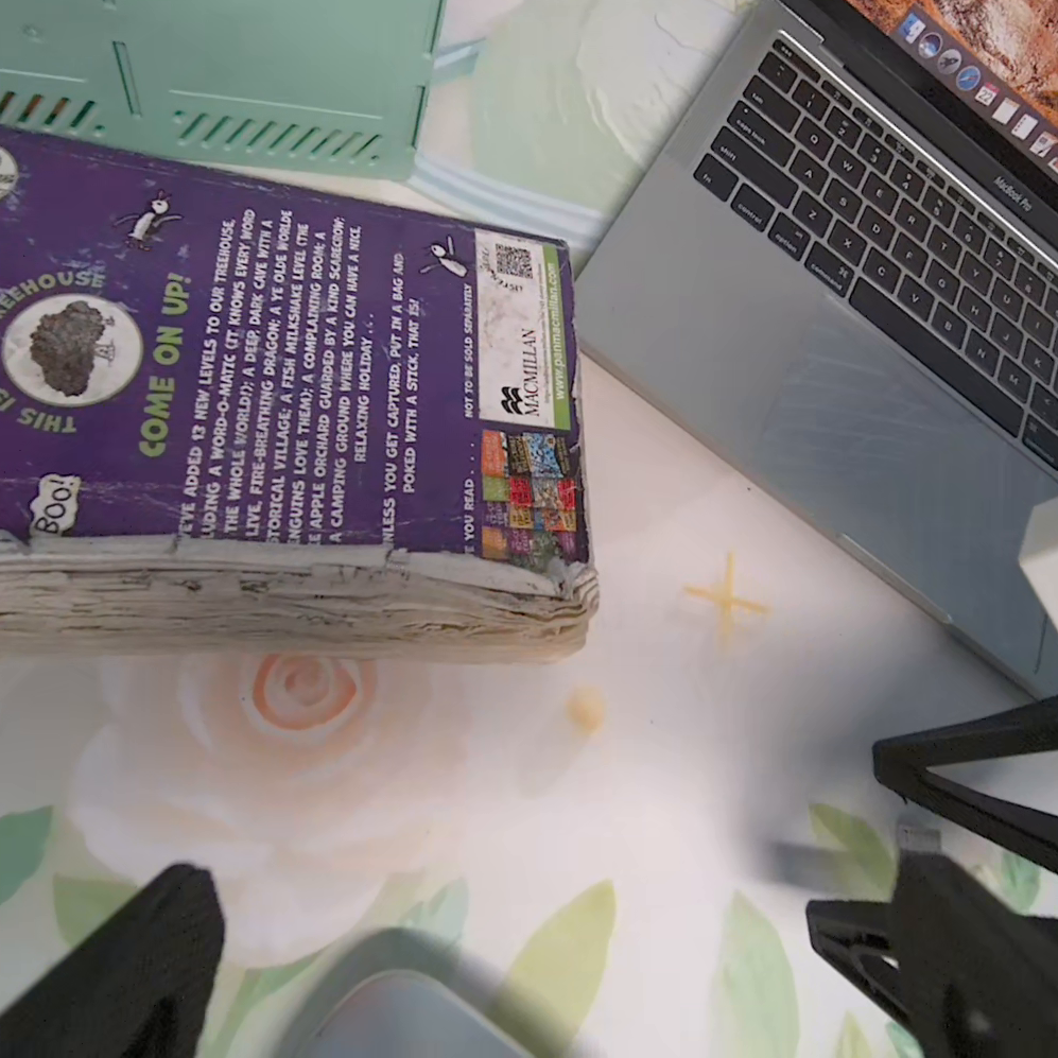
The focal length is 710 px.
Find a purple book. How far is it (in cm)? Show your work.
Location: (122, 401)
Opposite edges: (98, 648), (106, 148)
Size in the image = √((106 − 98)² + (648 − 148)²) = 500 px
Real size ≈ 12.9 cm
Depth = focal length × real size / size in the image = 710 × 12.9 / 500 = 18.3 cm
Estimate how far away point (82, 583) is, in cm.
15.7
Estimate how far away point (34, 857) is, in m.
0.17
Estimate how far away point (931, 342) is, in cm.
30.9
